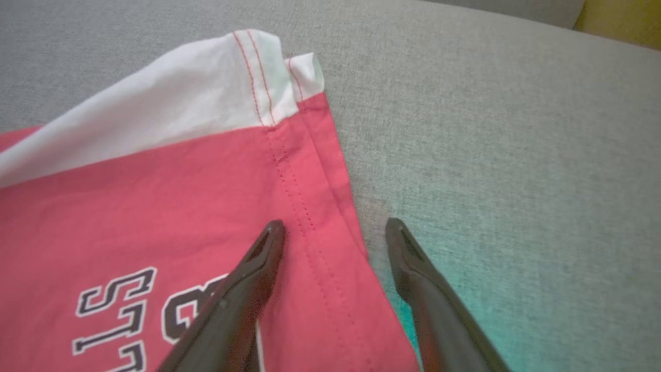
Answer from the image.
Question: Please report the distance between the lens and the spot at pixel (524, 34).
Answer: Roughly 14.8 centimeters.

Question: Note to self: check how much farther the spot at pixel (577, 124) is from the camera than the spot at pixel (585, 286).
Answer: Roughly 2.7 centimeters.

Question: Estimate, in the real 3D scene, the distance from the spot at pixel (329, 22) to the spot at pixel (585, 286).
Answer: Roughly 18.5 centimeters.

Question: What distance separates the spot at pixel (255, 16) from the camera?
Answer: Roughly 15.7 centimeters.

